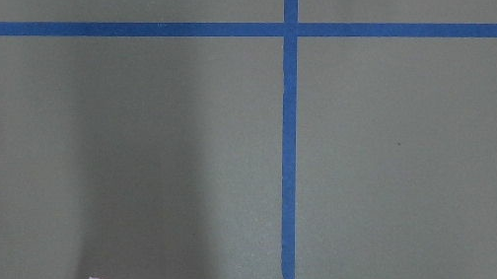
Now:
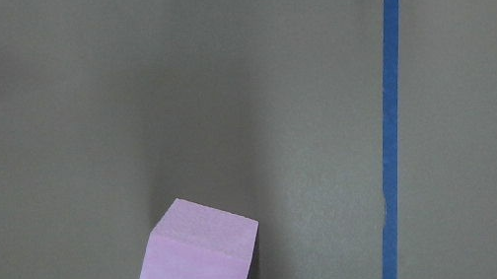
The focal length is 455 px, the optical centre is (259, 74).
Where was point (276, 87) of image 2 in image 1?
[184, 173]
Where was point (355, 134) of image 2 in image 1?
[257, 217]
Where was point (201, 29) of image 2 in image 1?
[114, 117]
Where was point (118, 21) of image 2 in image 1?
[34, 108]
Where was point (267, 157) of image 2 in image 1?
[175, 238]
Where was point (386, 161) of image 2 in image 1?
[285, 242]
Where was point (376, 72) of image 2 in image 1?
[276, 160]
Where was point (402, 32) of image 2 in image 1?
[300, 124]
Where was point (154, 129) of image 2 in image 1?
[66, 211]
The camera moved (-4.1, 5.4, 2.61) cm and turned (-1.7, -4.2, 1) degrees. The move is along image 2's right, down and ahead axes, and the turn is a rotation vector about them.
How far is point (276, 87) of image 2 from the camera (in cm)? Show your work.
Match in image 1: (184, 173)
Lens distortion: small
With the camera's turn undone = (184, 173) rotated by (1.7, 4.2, -1) degrees = (220, 159)
Disparity in y = 159 − 87 = 72 px
Pixels from centre = 159 − 74 = 85 px
Depth = (focal length × move down − pixels from centre × move ahead) / disparity = (455 × 5.4 − 85 × 2.61) / 72 = (2457 − 221.85) / 72 = 2235.15 / 72 = 31.0 cm
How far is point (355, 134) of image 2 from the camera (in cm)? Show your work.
Match in image 1: (257, 217)
Lens distortion: small
With the camera's turn undone = (257, 217) rotated by (1.7, 4.2, -1) degrees = (293, 202)
Disparity in y = 202 − 134 = 68 px
Pixels from centre = 202 − 74 = 128 px
Depth = (focal length × move down − pixels from centre × move ahead) / disparity = (455 × 5.4 − 128 × 2.61) / 68 = (2457 − 334.08) / 68 = 2122.92 / 68 = 31.2 cm
